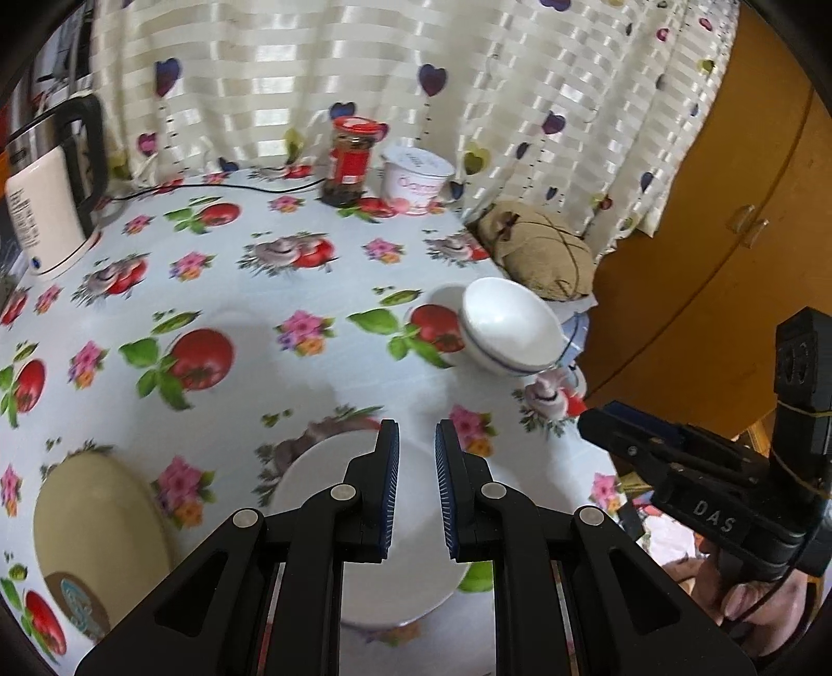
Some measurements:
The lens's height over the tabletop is 0.242 metres.
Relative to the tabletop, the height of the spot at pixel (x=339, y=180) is 0.046 metres.
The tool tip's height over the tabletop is 0.122 metres.
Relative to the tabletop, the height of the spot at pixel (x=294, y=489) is 0.071 metres.
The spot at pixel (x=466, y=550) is 0.169 metres above the tabletop.
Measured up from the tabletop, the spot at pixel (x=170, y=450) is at 0.000 metres.
